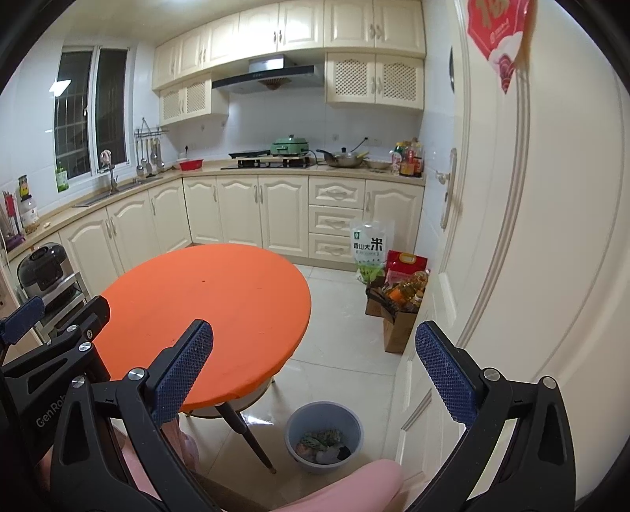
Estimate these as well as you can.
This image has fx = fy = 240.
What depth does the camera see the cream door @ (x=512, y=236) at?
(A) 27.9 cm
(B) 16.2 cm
(A)
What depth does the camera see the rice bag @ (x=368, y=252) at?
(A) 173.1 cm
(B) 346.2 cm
(A)
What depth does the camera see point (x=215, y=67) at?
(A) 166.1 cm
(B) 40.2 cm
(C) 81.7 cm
(A)
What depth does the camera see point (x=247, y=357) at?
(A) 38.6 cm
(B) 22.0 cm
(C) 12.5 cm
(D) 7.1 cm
(A)
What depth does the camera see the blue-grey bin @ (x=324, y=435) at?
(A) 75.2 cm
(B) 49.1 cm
(A)
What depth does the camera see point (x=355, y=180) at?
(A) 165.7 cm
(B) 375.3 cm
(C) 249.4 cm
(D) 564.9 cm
(A)
